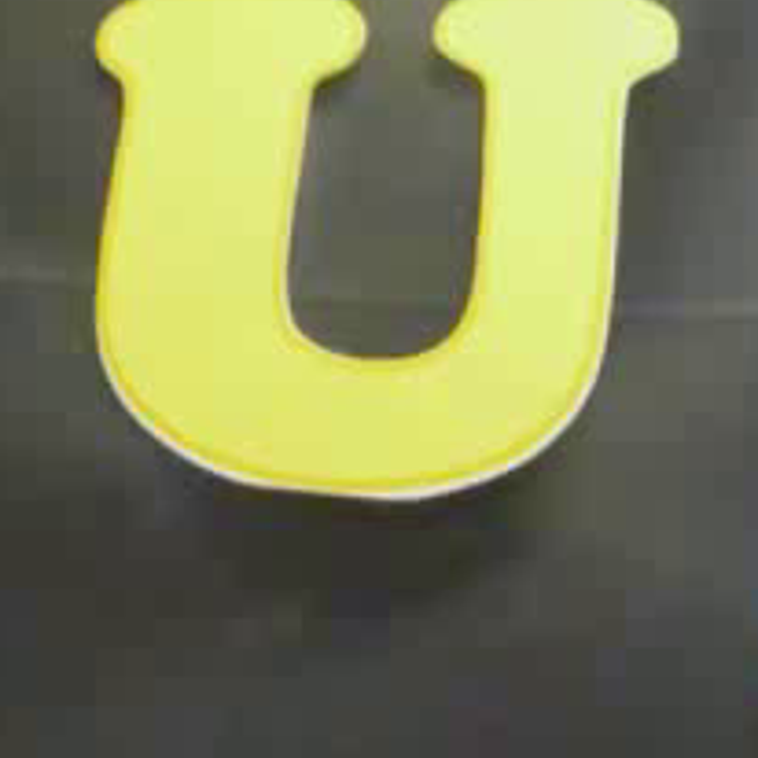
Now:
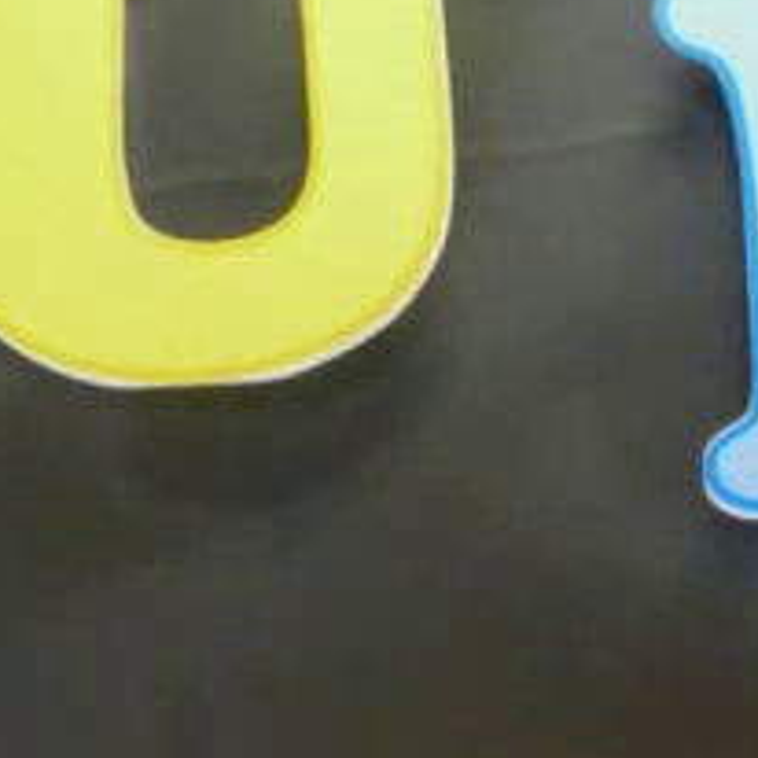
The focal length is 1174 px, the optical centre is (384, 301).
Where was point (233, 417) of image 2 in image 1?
[347, 526]
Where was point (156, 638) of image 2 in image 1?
[226, 724]
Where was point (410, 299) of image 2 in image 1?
[545, 445]
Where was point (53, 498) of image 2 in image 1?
[152, 576]
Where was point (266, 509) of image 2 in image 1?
[362, 617]
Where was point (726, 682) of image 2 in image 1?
out of view
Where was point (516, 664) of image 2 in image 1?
out of view
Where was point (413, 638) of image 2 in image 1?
[479, 757]
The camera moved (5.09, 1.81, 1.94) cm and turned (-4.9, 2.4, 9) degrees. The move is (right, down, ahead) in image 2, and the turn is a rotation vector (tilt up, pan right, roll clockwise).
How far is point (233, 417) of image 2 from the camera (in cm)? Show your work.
Same point in image 1: (347, 526)
Lens distortion: too large to triangulate
Depth: about 61.2 cm
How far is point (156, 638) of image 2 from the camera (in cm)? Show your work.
Same point in image 1: (226, 724)
Lens distortion: too large to triangulate
Depth: about 62.5 cm
